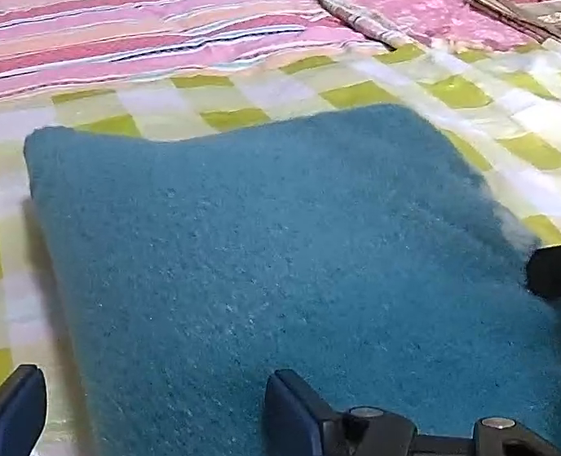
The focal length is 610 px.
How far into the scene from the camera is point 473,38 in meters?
0.746

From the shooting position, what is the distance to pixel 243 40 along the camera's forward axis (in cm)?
66.0

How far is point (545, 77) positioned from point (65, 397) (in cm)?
60.5

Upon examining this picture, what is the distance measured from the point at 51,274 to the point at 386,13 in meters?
0.650

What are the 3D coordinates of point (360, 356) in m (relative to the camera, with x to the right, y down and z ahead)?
(0.025, 0.038, 0.179)

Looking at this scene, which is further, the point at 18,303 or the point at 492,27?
the point at 492,27

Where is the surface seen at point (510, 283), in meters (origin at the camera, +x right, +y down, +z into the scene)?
(0.085, 0.019, 0.212)

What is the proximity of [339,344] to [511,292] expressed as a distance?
2.83 inches

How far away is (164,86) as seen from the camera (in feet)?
1.739

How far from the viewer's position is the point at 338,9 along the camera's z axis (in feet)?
2.490

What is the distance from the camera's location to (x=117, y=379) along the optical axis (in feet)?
0.554

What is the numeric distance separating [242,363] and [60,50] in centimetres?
55.9

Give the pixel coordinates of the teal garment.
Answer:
(312, 244)

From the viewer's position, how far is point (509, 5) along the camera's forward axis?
87.1cm

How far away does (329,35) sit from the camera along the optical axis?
678 millimetres

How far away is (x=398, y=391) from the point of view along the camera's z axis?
171 mm

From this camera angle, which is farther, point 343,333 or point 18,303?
point 18,303
